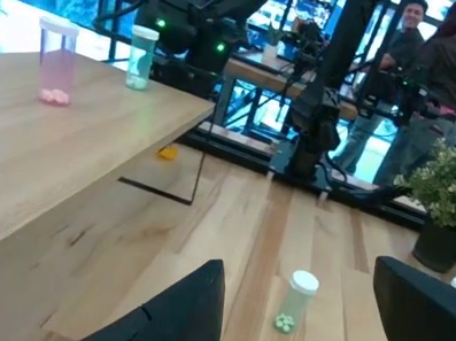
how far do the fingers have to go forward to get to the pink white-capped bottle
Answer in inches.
Moving straight along its axis, the tool tip reaches the level of the pink white-capped bottle after 7.7 inches.
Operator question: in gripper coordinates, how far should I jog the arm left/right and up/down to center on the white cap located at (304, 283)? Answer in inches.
The in-plane displacement from the gripper axis to the white cap located at (304, 283) amounts to 1.1 inches to the right and 5.1 inches down.
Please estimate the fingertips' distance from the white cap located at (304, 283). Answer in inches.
Right now, the white cap located at (304, 283) is 9.8 inches from the gripper tips.
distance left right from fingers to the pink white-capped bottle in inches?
Measured left/right from the fingertips, the pink white-capped bottle sits 6.2 inches to the left.
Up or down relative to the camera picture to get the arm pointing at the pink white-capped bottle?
To point right at the pink white-capped bottle, the image-frame shift for the gripper is up.
